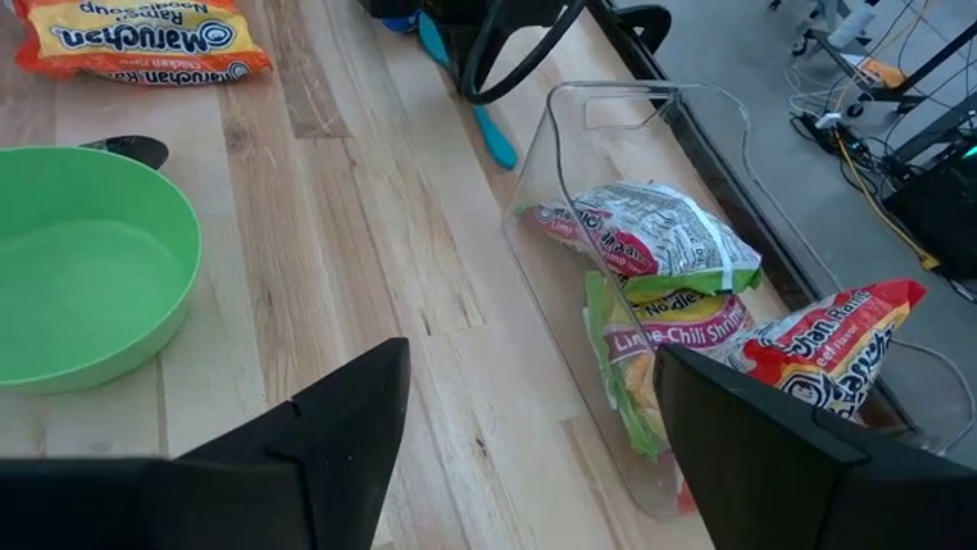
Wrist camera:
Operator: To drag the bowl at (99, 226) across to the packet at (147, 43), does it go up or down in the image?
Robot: up
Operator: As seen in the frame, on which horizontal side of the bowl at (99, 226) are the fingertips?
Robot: right
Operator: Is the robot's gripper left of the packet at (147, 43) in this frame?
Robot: nope
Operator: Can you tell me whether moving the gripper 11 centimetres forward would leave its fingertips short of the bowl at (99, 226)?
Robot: yep
